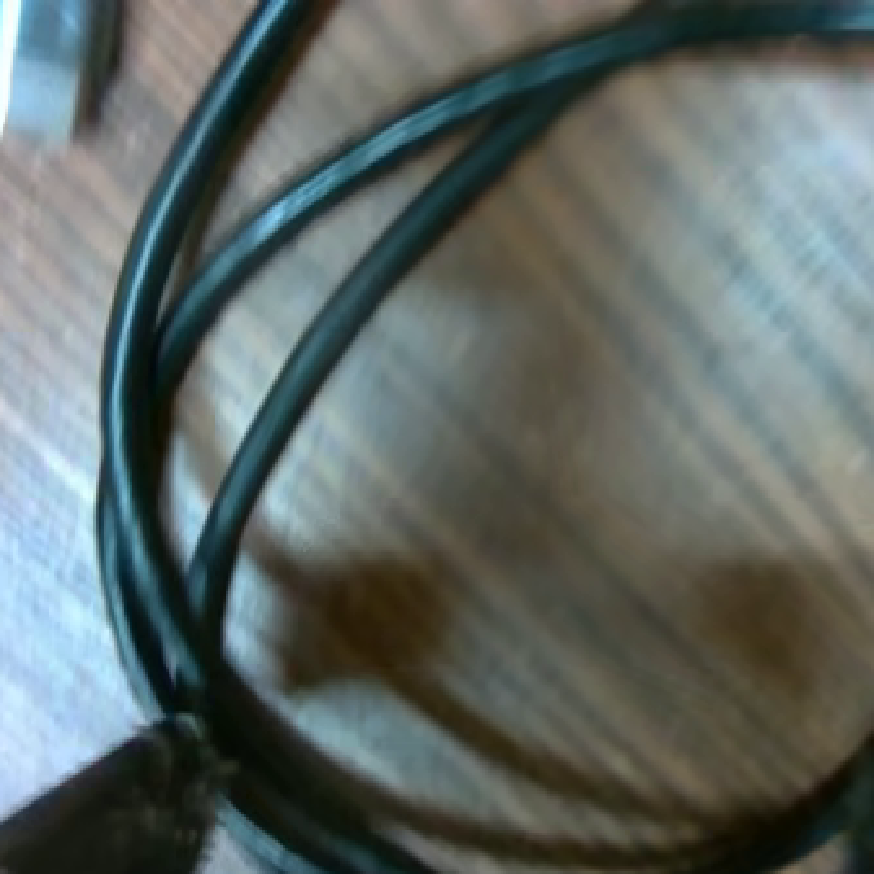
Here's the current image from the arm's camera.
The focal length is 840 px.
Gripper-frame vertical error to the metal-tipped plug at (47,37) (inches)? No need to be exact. 3 inches up.
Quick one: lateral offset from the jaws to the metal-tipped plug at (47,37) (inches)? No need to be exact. 2 inches to the left.
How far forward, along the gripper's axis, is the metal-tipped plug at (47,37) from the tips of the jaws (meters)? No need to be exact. Roughly 0.03 meters.
